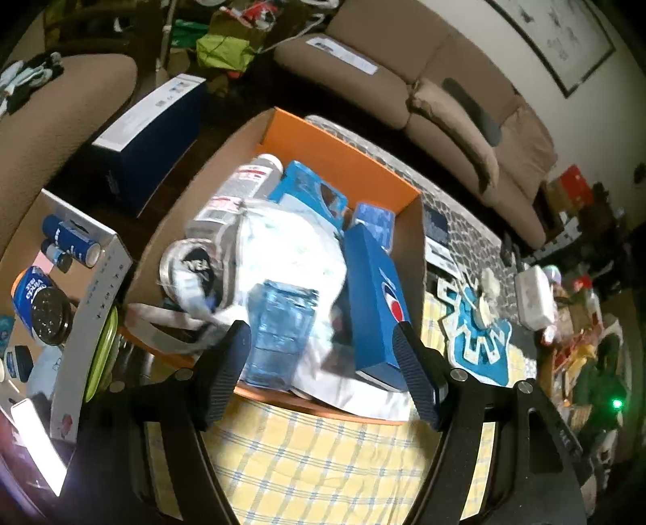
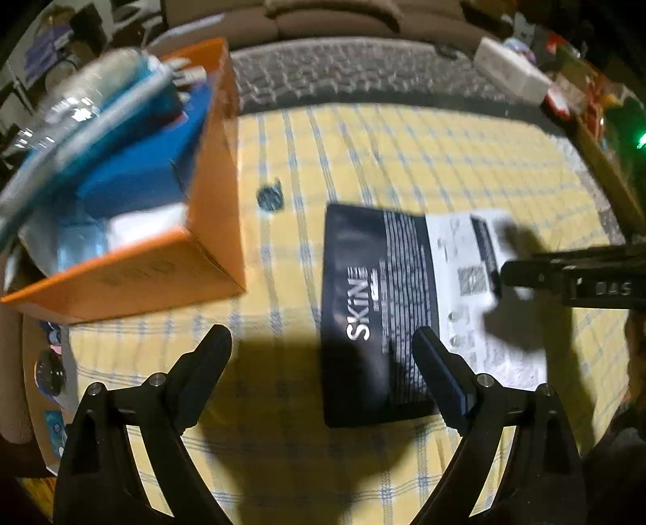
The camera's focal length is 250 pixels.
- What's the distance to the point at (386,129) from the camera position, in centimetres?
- roughly 24.6cm
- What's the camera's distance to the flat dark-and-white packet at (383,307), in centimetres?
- roughly 16.2cm
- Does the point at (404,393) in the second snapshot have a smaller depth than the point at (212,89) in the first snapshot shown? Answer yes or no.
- yes
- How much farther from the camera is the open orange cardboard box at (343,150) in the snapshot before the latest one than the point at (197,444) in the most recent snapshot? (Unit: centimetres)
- 17.7cm
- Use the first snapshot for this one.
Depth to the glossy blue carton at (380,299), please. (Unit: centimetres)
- roughly 19.2cm
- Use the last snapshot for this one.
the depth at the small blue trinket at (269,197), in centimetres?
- roughly 19.3cm
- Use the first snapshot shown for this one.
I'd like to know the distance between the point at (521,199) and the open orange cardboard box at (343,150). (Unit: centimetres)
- roughly 151.8cm
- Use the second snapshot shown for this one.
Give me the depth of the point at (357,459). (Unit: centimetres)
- roughly 12.4cm
